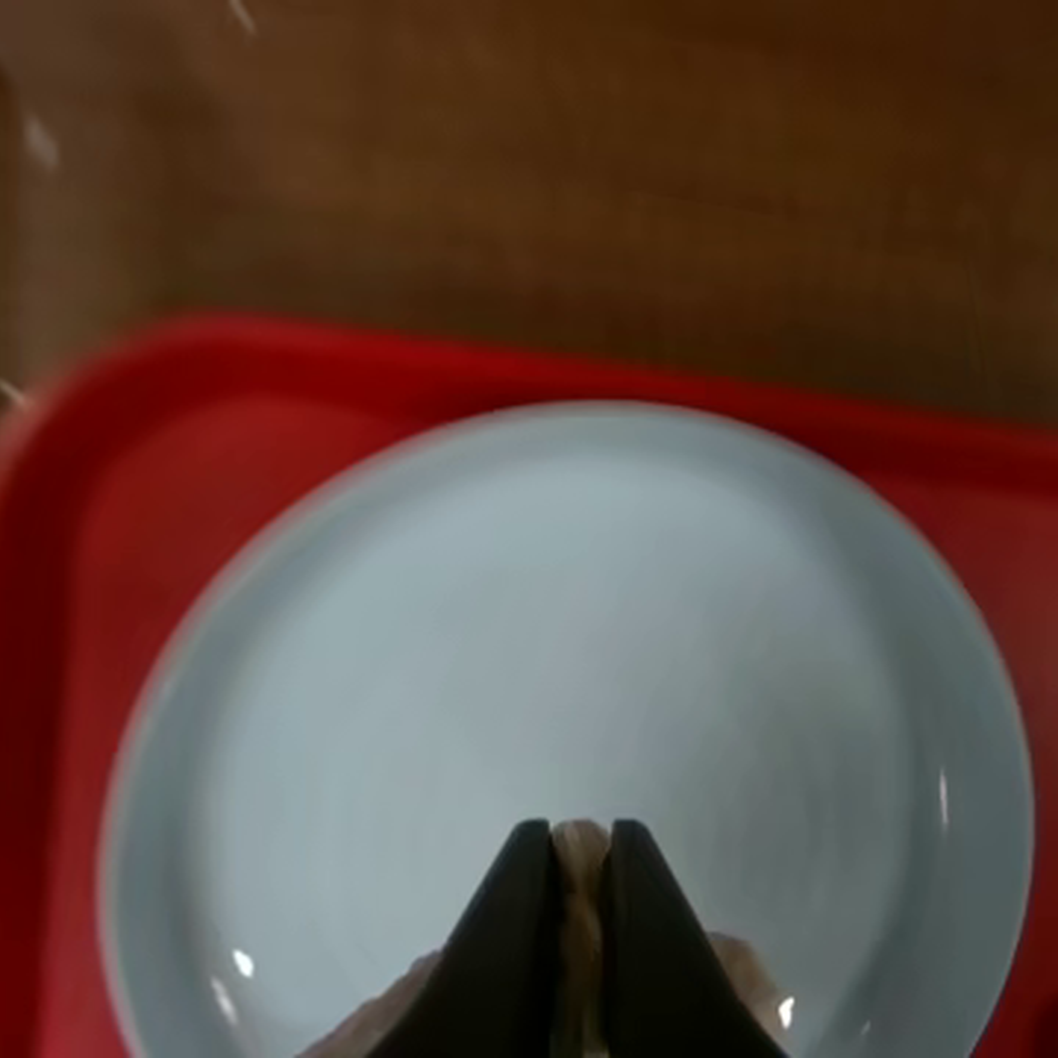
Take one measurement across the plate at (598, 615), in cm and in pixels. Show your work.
True size ≈ 17.9 cm
Opposite edges: (130, 730), (1021, 730)
Size in the image = 1021 - 130 = 891 px
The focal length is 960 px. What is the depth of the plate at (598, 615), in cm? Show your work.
Distance from the camera = focal length × true size / size in the image = 960 × 17.9 / 891 = 19.3 cm
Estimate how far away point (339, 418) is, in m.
0.19
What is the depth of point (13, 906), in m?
0.19
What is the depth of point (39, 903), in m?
0.19
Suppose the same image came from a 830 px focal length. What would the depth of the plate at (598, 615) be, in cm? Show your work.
Distance from the camera = focal length × true size / size in the image = 830 × 17.9 / 891 = 16.7 cm
